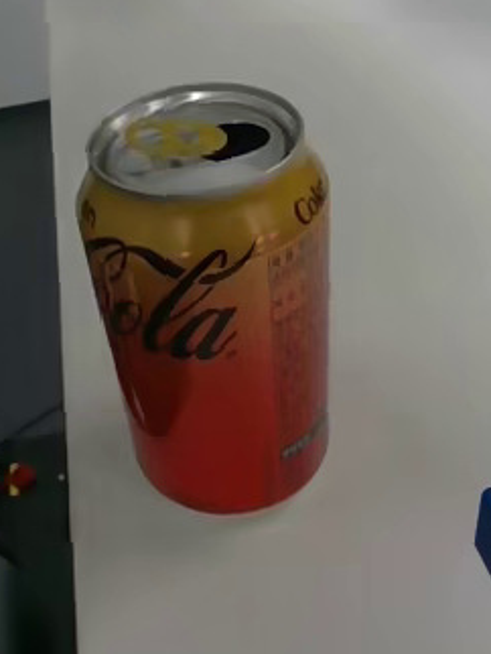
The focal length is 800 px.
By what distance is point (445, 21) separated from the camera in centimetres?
53.3

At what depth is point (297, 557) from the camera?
245 millimetres

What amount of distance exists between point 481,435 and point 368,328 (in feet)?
0.208

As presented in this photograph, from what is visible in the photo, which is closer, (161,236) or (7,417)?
(161,236)

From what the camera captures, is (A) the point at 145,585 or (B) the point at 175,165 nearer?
(B) the point at 175,165

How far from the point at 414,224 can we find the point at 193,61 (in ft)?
0.708

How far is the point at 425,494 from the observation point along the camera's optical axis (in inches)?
10.28

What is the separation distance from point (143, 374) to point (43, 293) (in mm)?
1505

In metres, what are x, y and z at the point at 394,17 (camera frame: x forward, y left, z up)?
(0.540, -0.101, 0.211)

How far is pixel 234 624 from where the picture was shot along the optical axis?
0.755 feet

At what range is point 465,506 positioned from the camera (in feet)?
0.843

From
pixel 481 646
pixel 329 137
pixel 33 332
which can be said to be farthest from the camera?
pixel 33 332

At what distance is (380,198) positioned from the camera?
1.259 ft

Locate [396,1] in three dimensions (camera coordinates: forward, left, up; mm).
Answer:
(561, -107, 231)

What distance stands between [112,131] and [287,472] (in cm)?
11.4

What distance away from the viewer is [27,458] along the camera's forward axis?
953 mm

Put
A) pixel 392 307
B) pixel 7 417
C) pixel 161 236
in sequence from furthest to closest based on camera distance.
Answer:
1. pixel 7 417
2. pixel 392 307
3. pixel 161 236

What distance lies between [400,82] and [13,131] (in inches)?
74.74

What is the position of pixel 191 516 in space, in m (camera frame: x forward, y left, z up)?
(0.257, 0.017, -0.060)

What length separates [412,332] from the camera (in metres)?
0.315

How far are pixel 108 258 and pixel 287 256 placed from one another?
0.043 metres

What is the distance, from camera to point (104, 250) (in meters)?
0.190

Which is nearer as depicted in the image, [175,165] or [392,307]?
[175,165]
